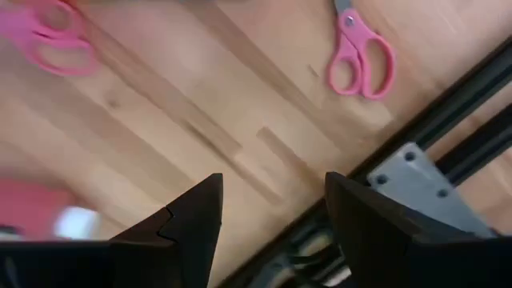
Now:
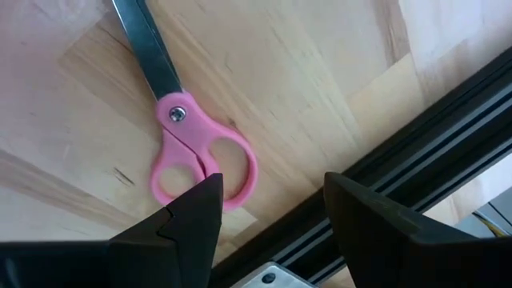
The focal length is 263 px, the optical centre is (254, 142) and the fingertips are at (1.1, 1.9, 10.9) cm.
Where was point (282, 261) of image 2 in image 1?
[420, 143]
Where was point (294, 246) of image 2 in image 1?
[429, 130]
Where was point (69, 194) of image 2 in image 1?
[282, 82]
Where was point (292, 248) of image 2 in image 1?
[427, 131]
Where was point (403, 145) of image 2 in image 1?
out of view
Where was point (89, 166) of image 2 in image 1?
[296, 63]
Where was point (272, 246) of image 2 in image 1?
[407, 134]
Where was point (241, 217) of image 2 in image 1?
[382, 113]
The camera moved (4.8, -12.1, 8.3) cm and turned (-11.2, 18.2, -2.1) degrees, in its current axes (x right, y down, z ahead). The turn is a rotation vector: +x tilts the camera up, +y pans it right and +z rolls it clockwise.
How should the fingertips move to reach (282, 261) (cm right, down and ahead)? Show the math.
Match in image 1: (420, 143)
Lens distortion: small
Corrected for the turn = (420, 143) rotated by (11.2, -18.2, 2.1) degrees = (322, 98)
Parallax in y = 98 - 261 = -163 px
Pixels from centre = 98 - 142 = -44 px
Depth = (focal length · move down - pixels from centre · move ahead) / parallax = (263 · (-12.1) - (-44) · 8.3) / (-163) = (-3182.3 - (-365.2)) / (-163) = -2817.1 / (-163) = 17.3 cm
Right of the camera = (x - centre x) · depth / focal length = (282 - 254) · 17.3 / 263 = 1.8 cm
Down from the camera = (y - centre y) · depth / focal length = (261 - 142) · 17.3 / 263 = 7.8 cm
From the fingertips = (right, down, depth) - fingertips = (1.8, 7.8, 17.3) - (1.1, 1.9, 10.9) = (0.7, 5.9, 6.4) cm
If I closed now, would that point be between the fingertips? no
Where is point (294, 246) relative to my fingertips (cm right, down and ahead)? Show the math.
Match in image 1: (429, 130)
Lens distortion: small
Corrected for the turn = (429, 130) rotated by (11.2, -18.2, 2.1) degrees = (330, 87)
Parallax in y = 87 - 246 = -159 px
Pixels from centre = 87 - 142 = -55 px
Depth = (focal length · move down - pixels from centre · move ahead) / parallax = (263 · (-12.1) - (-55) · 8.3) / (-159) = (-3182.3 - (-456.5)) / (-159) = -2725.8 / (-159) = 17.1 cm
Right of the camera = (x - centre x) · depth / focal length = (294 - 254) · 17.1 / 263 = 2.6 cm
Down from the camera = (y - centre y) · depth / focal length = (246 - 142) · 17.1 / 263 = 6.8 cm
From the fingertips = (right, down, depth) - fingertips = (2.6, 6.8, 17.1) - (1.1, 1.9, 10.9) = (1.5, 4.9, 6.2) cm
If I closed now, would that point be between the fingertips? no
